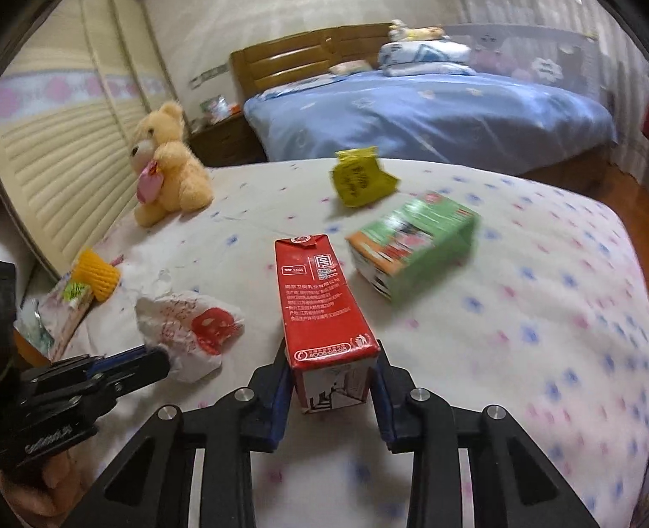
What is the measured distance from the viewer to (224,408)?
0.065 metres

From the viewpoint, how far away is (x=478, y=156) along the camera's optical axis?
45.5 centimetres

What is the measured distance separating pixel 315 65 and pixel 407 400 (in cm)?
238.3

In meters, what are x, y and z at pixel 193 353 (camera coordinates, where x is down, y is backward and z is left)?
(0.053, -0.137, 0.079)

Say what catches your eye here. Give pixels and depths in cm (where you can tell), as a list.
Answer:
- yellow packet (360,180): 22.9 cm
- yellow foam net sleeve (99,275)
- plush bear (167,169): 33.4 cm
- green box (413,246): 14.2 cm
- torn wrapper (71,297)
- red milk carton (319,301): 10.4 cm

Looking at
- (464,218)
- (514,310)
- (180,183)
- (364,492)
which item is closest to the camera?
(364,492)

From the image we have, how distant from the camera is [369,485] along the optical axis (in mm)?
82

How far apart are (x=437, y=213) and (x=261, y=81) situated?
7.239 ft

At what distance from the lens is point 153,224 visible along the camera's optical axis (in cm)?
39.1

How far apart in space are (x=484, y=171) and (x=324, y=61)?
7.227ft

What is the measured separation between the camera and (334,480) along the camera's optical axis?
0.088m

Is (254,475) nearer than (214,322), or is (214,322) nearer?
(254,475)

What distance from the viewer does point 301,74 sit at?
174.9 centimetres

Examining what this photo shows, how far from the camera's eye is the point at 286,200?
0.287 metres

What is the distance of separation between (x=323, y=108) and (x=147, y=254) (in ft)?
1.391

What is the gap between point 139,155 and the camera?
308 mm

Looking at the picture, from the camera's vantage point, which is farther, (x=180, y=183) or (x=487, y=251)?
(x=180, y=183)

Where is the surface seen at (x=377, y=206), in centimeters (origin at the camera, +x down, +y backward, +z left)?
(-5.3, -23.0, -4.8)
